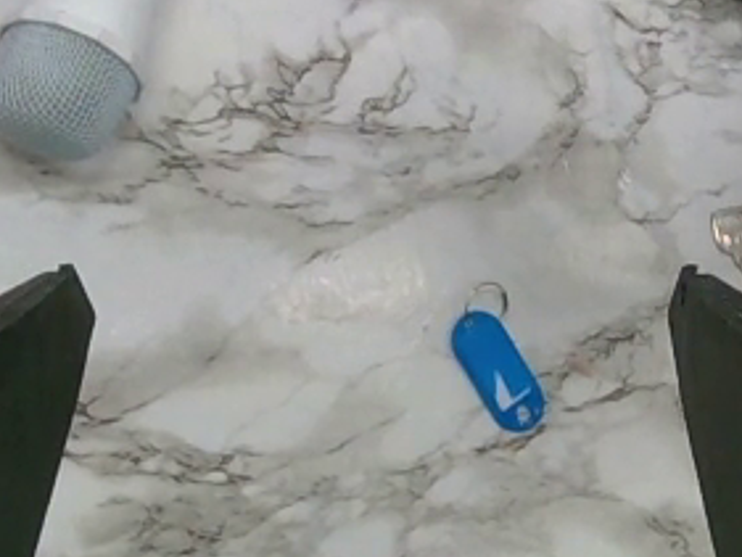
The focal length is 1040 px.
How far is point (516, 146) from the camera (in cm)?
42.3
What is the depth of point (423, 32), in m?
0.42
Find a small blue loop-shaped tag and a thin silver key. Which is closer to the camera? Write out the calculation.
Small blue loop-shaped tag: pixel (481, 344), depth ≈ 38.7 cm
Thin silver key: pixel (740, 236), depth ≈ 45.0 cm
Compare the depths: 38.7 < 45.0
Closer: small blue loop-shaped tag
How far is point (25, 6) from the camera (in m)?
0.33
